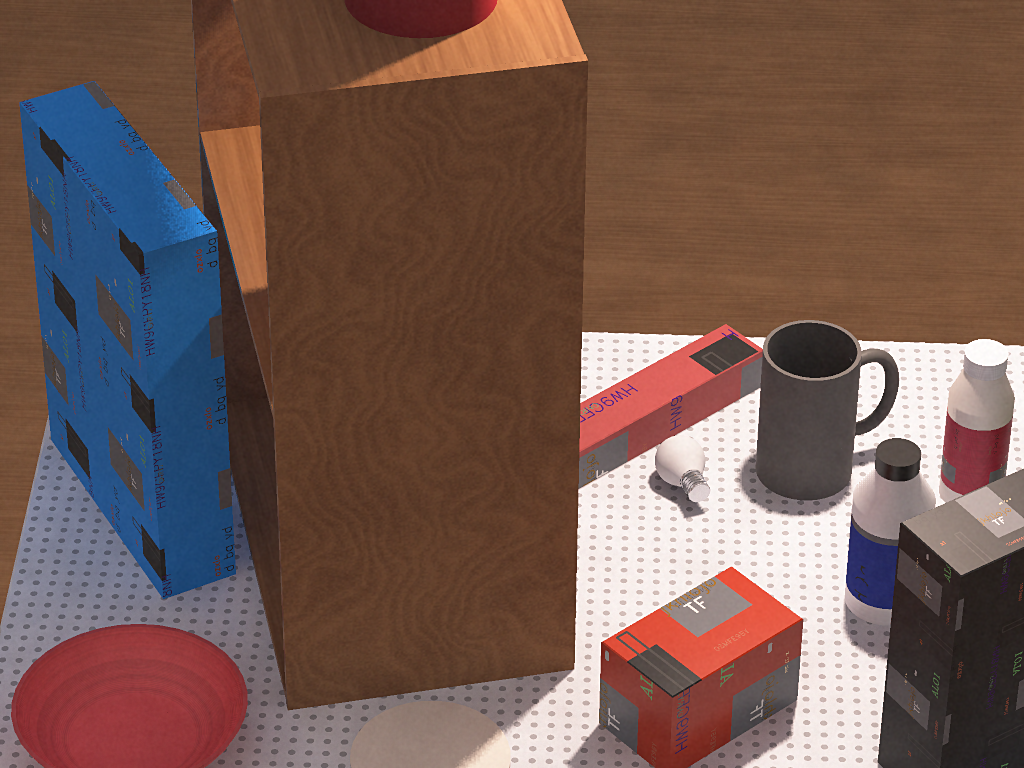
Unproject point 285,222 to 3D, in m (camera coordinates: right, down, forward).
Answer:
(-0.135, -0.096, 2.169)

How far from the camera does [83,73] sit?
4122mm

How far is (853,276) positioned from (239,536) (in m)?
1.409

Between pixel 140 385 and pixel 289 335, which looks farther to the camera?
pixel 140 385

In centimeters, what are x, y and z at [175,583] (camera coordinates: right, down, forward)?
(-23.0, 13.6, 249.5)

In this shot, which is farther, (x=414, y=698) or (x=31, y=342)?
(x=31, y=342)

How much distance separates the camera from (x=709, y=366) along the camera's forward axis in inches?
104.20

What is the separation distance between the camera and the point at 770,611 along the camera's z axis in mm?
2383

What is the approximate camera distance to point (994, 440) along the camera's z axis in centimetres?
253.6

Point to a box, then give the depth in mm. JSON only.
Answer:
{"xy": [131, 336], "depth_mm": 2382}

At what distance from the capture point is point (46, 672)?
240.3 centimetres

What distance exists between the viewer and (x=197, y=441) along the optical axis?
7.975 feet

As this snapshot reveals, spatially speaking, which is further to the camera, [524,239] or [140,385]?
[140,385]

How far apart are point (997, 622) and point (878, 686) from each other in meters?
0.193

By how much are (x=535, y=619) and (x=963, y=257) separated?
1546 mm

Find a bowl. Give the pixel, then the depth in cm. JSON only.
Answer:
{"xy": [130, 700], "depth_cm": 241.4}

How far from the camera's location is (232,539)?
249.8 centimetres

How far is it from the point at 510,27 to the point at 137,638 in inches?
20.55

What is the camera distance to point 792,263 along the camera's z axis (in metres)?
3.848
